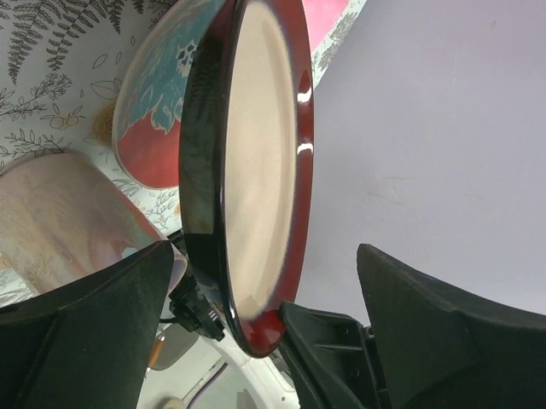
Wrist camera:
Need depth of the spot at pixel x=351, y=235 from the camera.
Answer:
0.656 m
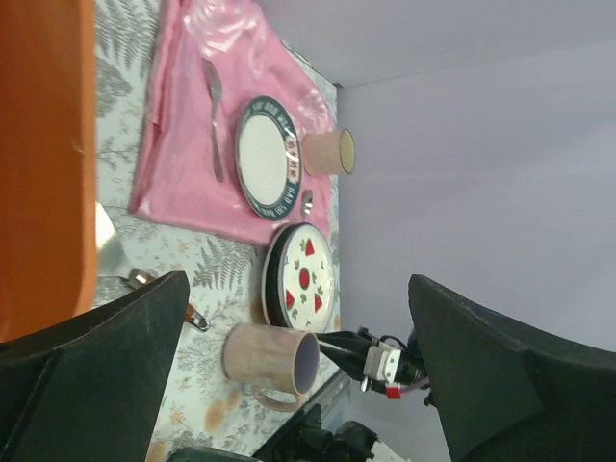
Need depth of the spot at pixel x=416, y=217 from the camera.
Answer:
0.904 m
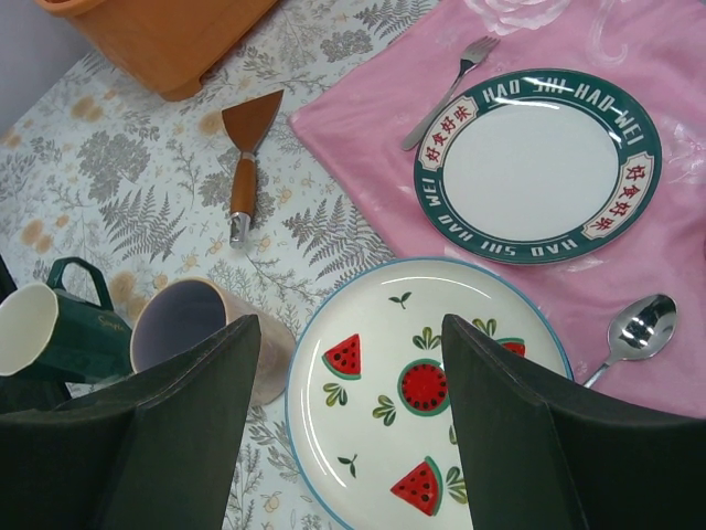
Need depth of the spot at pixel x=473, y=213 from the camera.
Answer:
0.388 m
